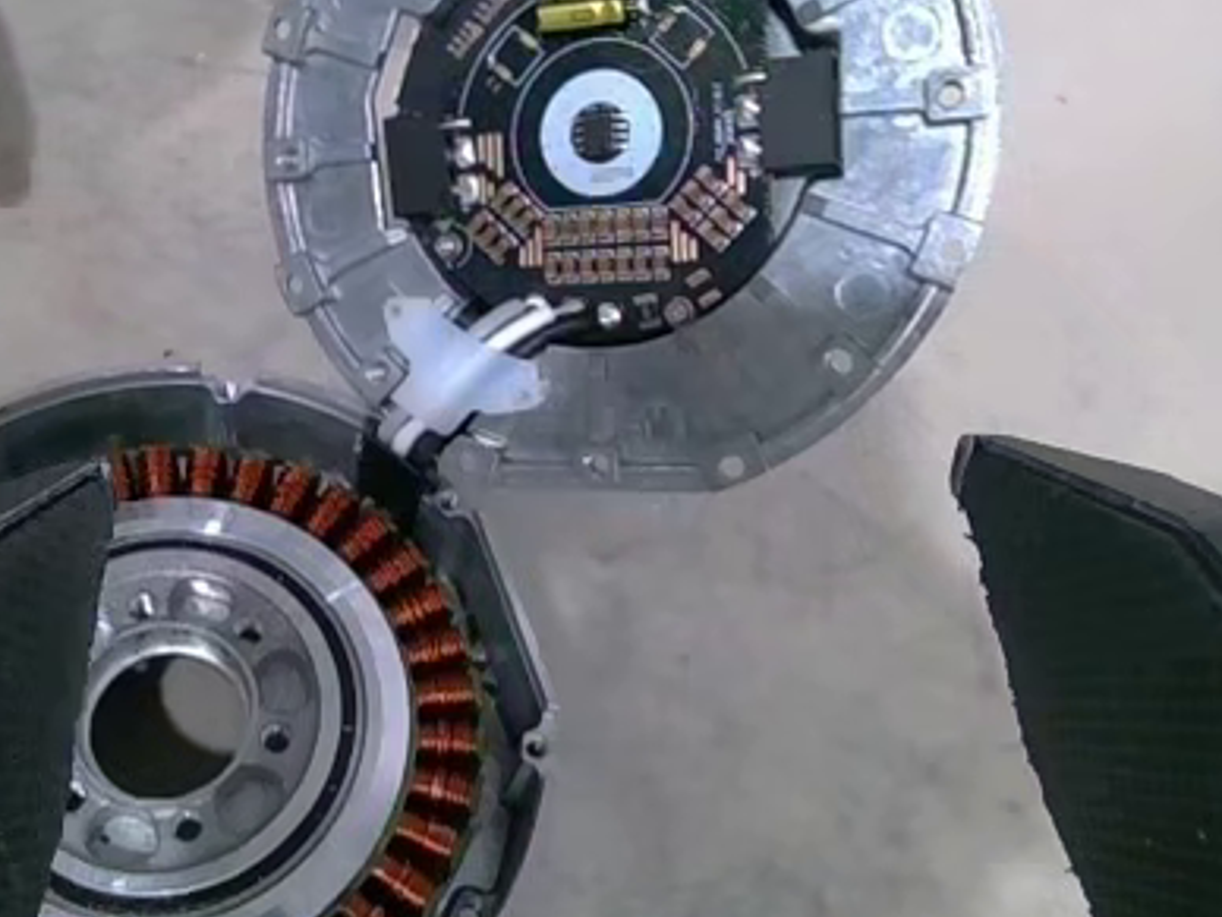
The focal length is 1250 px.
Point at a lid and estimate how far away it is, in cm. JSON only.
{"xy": [634, 118], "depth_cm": 15.7}
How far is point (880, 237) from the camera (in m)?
0.145
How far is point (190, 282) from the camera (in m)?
0.210
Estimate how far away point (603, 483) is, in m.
0.158
